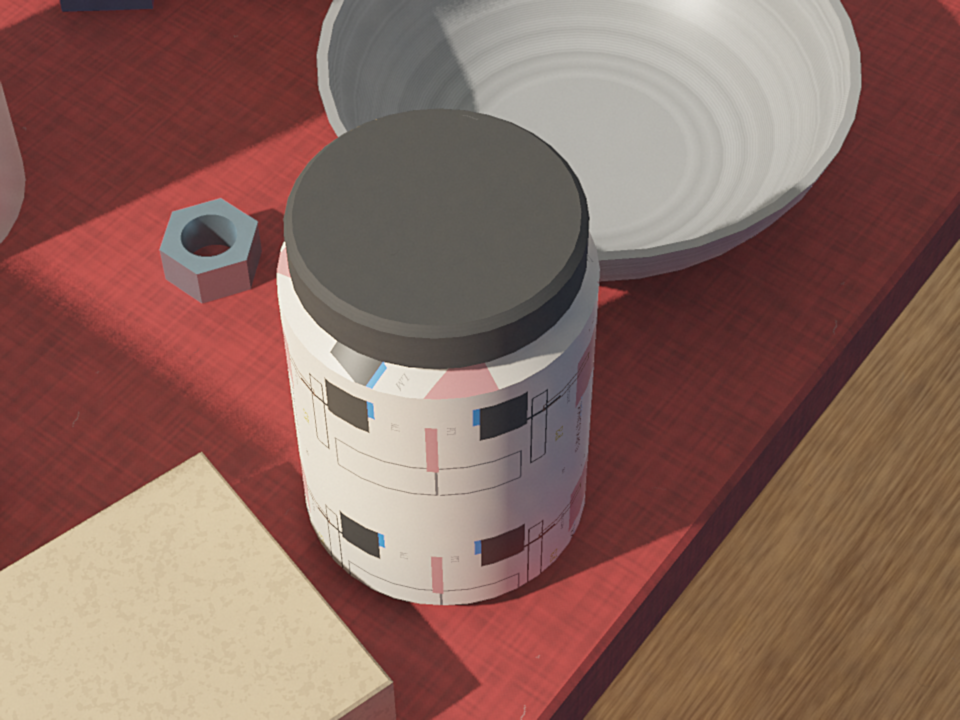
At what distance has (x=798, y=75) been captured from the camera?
1.959 ft

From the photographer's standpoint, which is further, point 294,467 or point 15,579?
point 294,467

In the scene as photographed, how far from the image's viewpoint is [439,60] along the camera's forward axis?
0.618 m

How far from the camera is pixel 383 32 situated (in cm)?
60.6

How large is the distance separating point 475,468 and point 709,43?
0.217 m

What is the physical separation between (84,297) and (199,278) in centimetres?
3.7

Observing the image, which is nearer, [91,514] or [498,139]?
[498,139]

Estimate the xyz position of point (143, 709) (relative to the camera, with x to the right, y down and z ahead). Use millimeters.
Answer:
(-80, 83, 472)

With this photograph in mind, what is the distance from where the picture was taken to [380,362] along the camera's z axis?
0.436 m

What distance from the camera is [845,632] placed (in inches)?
54.08

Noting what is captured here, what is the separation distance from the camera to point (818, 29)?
592mm

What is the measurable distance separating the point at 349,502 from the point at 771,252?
17.1 centimetres

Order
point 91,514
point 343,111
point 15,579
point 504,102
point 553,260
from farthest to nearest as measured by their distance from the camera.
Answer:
point 504,102 → point 343,111 → point 91,514 → point 15,579 → point 553,260

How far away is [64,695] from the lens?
47.4 cm

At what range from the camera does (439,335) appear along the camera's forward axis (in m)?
0.423

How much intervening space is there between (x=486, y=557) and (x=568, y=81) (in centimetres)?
19.3

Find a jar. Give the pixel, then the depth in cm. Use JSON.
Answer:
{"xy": [440, 351], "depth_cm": 42.7}

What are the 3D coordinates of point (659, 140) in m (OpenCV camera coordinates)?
(0.055, -0.068, 0.608)
